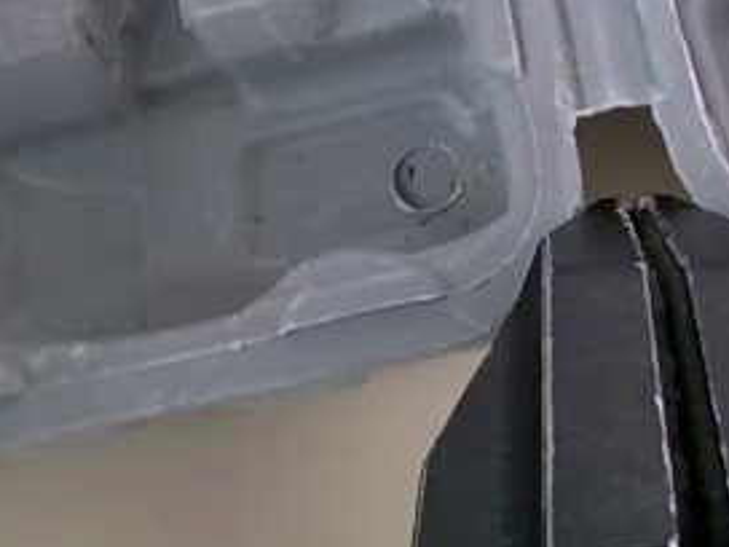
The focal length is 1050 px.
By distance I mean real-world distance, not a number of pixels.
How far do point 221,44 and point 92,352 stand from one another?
3.6 cm

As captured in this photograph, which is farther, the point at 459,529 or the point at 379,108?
the point at 379,108

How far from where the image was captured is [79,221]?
130mm

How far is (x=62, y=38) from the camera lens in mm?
123

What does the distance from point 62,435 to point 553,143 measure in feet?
0.182

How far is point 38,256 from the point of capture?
132mm

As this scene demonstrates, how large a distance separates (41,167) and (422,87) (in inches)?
1.92

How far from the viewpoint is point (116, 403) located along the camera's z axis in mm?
106

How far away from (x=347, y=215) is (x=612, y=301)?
0.046 metres

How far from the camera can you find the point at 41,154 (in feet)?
0.435

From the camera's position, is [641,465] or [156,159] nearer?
[641,465]

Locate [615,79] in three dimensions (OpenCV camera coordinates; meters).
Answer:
(0.024, -0.018, 0.097)

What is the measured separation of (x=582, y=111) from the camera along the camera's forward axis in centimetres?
9.6

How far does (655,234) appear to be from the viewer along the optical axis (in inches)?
3.50

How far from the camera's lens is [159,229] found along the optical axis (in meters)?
0.125

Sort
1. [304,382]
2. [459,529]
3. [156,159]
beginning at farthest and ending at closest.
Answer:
1. [156,159]
2. [304,382]
3. [459,529]

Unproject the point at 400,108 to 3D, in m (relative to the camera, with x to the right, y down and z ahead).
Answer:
(0.004, -0.018, 0.116)

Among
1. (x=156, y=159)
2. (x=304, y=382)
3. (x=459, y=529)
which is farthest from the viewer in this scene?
(x=156, y=159)

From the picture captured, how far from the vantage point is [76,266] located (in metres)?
0.129

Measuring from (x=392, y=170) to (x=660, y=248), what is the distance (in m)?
0.038

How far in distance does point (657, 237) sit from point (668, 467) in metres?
0.032

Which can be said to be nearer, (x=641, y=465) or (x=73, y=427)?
(x=641, y=465)

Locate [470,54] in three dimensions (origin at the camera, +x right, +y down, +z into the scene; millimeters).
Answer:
(11, -22, 105)
